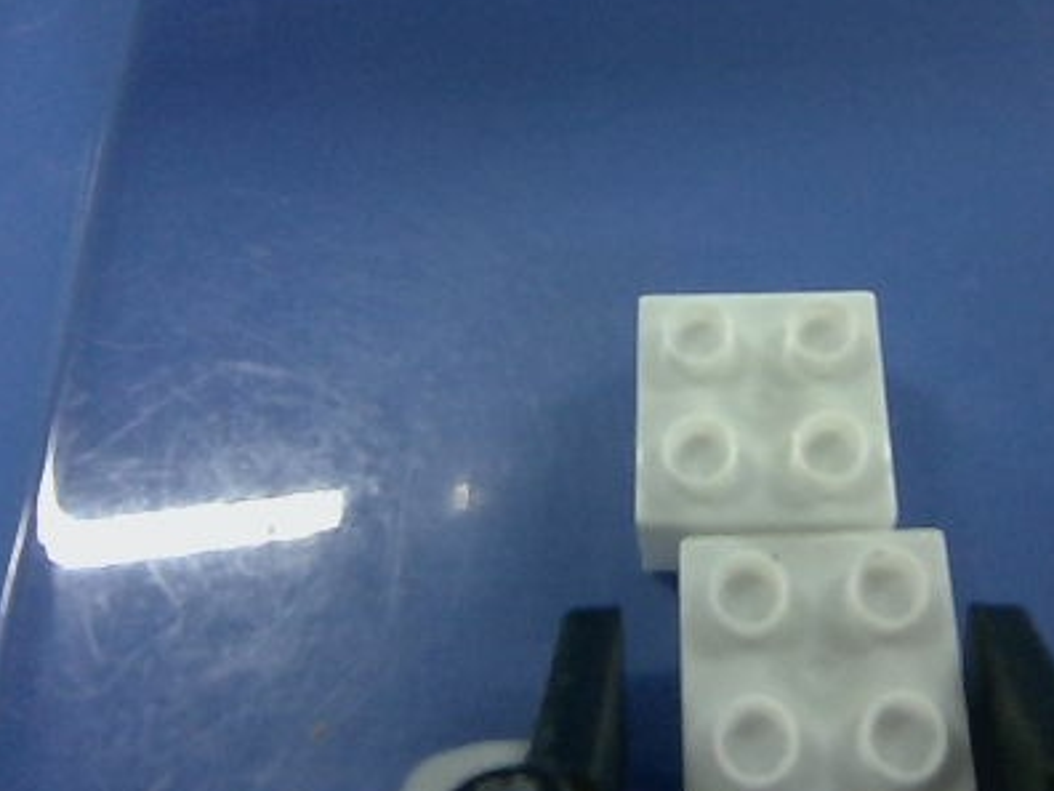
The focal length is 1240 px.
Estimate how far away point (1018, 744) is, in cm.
13.3
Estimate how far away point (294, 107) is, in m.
0.210
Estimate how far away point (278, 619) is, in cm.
16.5
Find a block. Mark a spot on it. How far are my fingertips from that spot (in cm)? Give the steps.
Where the fingertips would meet: pixel (793, 680), depth ~ 16.0 cm
Block: pixel (823, 728), depth ~ 13.4 cm
Ahead = object depth - fingertip depth = 13.4 - 16.0 = -2.6 cm
Right of the fingertips ~ 0.1 cm
Down from the fingertips ~ -0.4 cm
Distance = sqrt(ahead**2 + right**2 + down**2) = sqrt((-2.6)**2 + 0.1**2 + (-0.4)**2) = 2.6 cm
